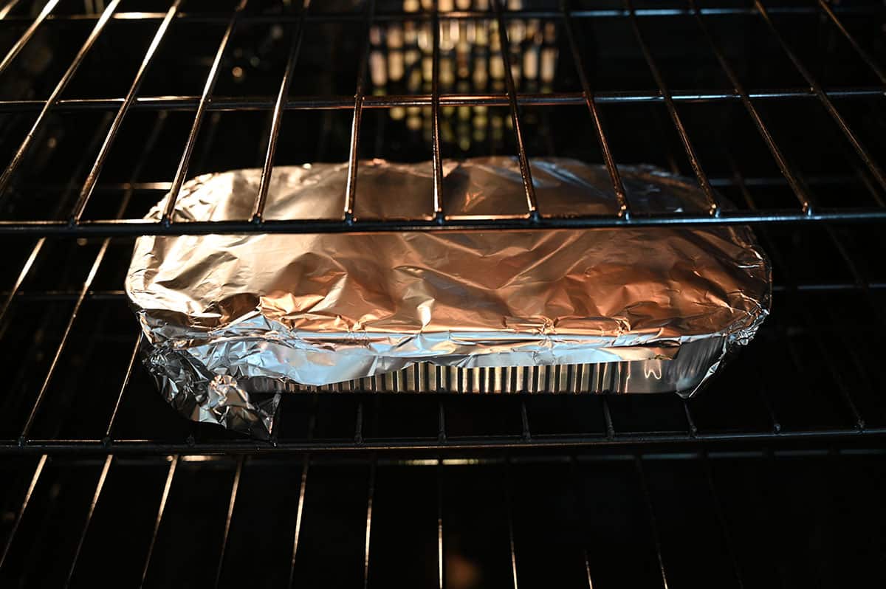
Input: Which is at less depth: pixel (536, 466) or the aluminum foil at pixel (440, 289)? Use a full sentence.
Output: In the comparison between pixel (536, 466) and the aluminum foil at pixel (440, 289), the closer to the camera is the aluminum foil at pixel (440, 289).
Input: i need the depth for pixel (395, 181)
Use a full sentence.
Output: By my estimate, pixel (395, 181) is 75.0 cm from the camera.
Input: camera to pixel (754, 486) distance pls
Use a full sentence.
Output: Pixel (754, 486) sits 75.5 cm from the camera.
